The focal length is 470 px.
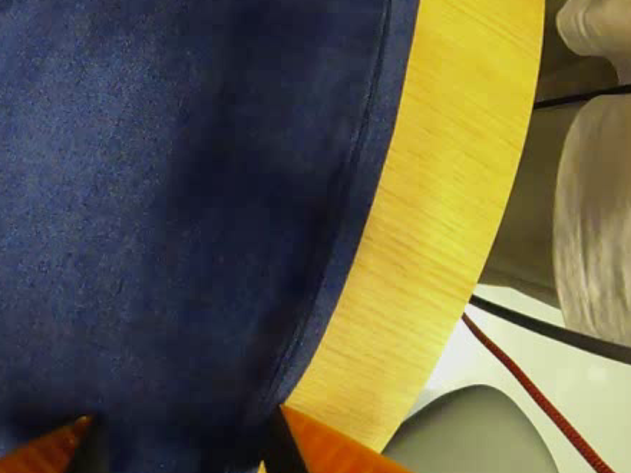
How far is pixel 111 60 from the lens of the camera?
0.372 ft

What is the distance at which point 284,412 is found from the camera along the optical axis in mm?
122

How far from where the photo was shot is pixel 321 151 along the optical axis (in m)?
0.130

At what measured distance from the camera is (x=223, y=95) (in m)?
0.122

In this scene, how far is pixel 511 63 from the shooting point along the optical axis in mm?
156

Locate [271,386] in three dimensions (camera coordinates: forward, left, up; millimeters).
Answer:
(125, 11, -48)

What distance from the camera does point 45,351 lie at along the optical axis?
0.106 m

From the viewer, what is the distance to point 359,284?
0.448 ft

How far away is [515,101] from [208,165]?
11.7cm

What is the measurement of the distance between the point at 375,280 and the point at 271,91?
70 mm

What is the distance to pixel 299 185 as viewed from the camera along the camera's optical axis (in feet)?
0.418

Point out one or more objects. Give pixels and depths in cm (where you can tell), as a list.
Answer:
- grey chair (476, 445)
- red cable (562, 432)
- yellow wooden table (476, 73): 15.0 cm

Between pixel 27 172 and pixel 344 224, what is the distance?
0.091m

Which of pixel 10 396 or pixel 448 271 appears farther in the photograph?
pixel 448 271

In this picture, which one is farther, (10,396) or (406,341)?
(406,341)

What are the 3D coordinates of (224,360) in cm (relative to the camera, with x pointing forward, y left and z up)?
(12.0, 2.4, -3.9)

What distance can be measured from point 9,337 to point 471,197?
5.93 inches
